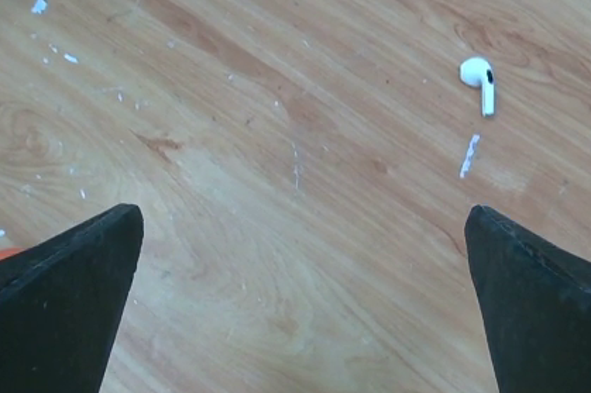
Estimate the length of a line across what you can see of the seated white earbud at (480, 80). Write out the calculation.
Actual size ≈ 2.8 cm
Endpoints: (468, 59), (494, 102)
Apparent size = √((494 - 468)² + (102 - 59)²) = 50 px
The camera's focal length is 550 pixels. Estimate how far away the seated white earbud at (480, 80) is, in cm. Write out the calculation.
Depth = focal length × actual size / apparent size = 550 × 2.8 / 50 = 30.8 cm
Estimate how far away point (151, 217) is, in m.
0.266
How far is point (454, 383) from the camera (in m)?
0.243
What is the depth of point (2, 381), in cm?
8.7
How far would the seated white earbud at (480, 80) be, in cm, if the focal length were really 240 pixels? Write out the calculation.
Depth = focal length × actual size / apparent size = 240 × 2.8 / 50 = 13.4 cm
